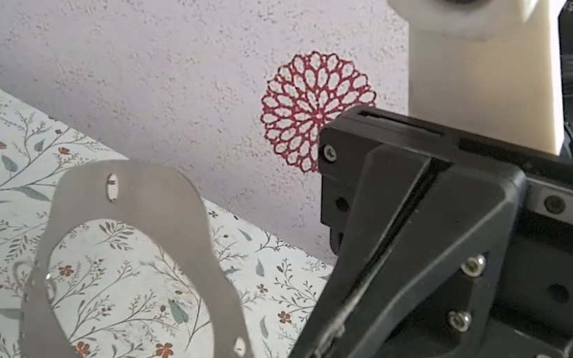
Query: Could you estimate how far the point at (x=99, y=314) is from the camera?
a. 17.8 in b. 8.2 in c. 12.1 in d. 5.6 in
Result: a
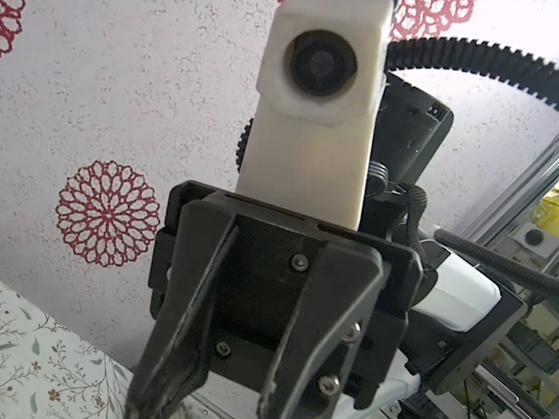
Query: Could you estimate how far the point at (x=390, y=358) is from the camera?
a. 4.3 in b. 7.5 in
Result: b
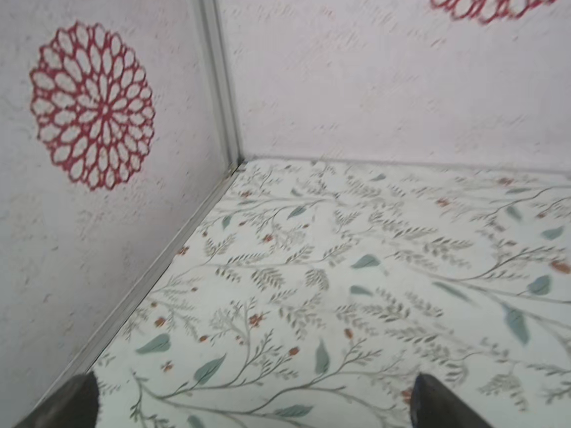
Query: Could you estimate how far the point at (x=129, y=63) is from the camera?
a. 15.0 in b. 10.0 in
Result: a
